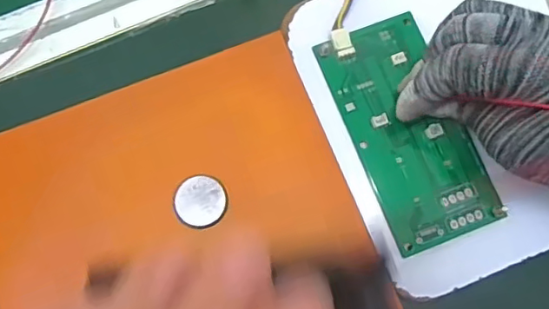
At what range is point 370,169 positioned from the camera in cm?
32.1

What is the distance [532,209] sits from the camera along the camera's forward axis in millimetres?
314

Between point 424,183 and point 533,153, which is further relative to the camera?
point 424,183

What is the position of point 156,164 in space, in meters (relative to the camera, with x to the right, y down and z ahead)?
(-0.071, 0.006, 0.336)

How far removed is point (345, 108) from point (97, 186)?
0.153 meters

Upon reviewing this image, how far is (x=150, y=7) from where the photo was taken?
14.28 inches

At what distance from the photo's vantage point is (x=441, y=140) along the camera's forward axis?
32.1cm

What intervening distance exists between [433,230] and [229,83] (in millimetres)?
148

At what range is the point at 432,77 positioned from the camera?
0.279m

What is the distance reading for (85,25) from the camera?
14.08 inches

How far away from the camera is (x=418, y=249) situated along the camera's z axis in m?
0.310

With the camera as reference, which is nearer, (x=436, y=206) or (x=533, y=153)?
(x=533, y=153)

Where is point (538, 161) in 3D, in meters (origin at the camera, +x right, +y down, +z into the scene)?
(0.130, 0.004, 0.272)

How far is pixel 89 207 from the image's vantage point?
32.0cm

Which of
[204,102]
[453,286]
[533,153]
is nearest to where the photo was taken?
[533,153]

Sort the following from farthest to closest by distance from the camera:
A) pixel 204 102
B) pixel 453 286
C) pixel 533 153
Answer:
pixel 204 102
pixel 453 286
pixel 533 153

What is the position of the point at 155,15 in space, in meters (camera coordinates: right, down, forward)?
(-0.077, -0.091, 0.362)

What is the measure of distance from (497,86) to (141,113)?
20.4 centimetres

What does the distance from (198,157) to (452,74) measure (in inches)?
6.13

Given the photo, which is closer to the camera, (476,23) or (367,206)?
(476,23)

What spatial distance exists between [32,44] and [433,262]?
0.279 meters

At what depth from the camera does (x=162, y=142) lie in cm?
33.9

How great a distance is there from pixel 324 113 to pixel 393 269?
9.8 cm
